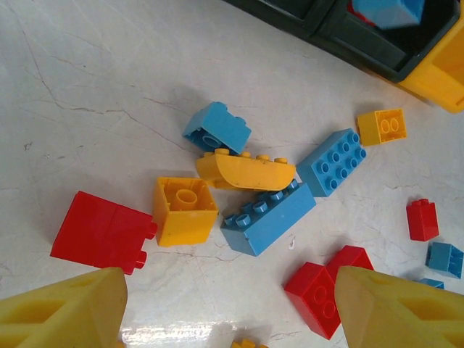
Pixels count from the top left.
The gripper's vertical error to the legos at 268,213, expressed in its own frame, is 3.2cm down.
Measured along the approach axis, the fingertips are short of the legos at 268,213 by 8.8cm.
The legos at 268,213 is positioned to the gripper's right.
